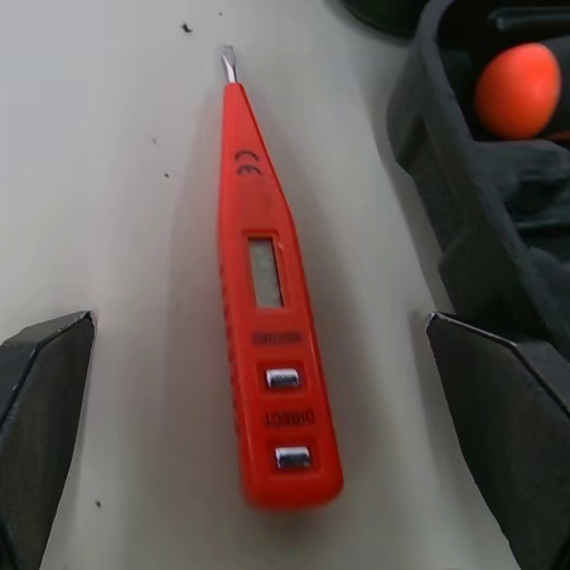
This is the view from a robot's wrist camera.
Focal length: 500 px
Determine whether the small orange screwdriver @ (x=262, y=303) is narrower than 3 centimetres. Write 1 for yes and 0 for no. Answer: 1
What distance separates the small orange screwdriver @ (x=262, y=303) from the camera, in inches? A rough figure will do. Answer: Approximately 4 inches.
